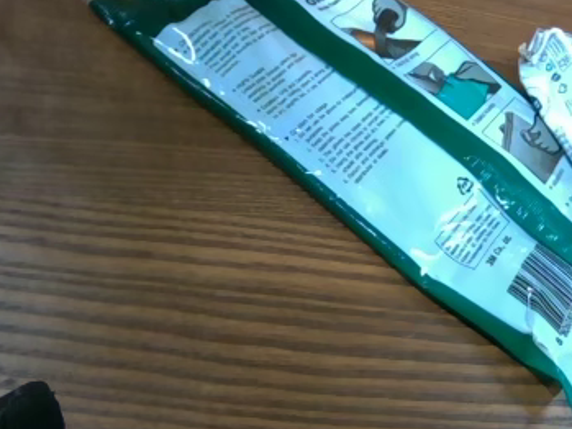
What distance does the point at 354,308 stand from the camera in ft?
0.718

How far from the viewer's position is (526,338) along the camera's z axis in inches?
8.12

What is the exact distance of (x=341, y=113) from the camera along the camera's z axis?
0.244 meters

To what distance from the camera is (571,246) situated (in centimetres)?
23.0

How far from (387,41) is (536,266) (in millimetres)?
135

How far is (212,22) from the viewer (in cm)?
26.2

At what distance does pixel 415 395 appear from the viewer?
0.676 feet

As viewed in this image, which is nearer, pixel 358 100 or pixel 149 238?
pixel 149 238

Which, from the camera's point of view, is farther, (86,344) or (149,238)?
(149,238)

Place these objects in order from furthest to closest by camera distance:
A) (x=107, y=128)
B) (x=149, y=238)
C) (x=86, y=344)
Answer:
(x=107, y=128), (x=149, y=238), (x=86, y=344)

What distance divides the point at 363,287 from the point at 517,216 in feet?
0.255

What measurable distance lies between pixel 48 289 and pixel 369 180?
13.4 centimetres

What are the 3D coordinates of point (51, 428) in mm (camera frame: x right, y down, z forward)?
(-40, 37, 95)

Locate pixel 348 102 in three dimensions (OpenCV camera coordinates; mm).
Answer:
(30, -52, 247)

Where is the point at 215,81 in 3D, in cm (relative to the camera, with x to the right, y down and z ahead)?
(-3.1, -6.1, 24.7)

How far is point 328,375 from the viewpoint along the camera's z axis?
205 millimetres

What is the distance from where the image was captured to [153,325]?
0.205 metres

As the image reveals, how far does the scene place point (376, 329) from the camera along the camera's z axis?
216 millimetres

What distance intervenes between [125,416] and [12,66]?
0.162 m

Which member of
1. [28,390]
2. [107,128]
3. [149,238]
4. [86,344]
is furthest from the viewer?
[107,128]

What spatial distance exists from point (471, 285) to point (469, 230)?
2.5 centimetres

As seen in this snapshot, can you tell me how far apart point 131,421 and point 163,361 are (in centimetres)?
2.3

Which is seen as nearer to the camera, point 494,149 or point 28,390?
point 28,390
